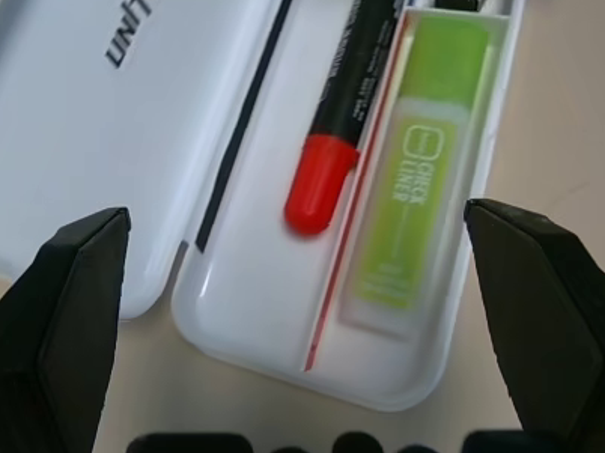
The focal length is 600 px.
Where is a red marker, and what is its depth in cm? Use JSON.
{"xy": [331, 154], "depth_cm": 19.7}
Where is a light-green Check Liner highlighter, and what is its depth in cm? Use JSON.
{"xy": [392, 279], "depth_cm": 17.9}
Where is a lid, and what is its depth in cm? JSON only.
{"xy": [97, 91], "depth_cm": 17.7}
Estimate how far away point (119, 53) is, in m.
0.18
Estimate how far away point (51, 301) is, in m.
0.09
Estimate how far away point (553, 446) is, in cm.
6.3
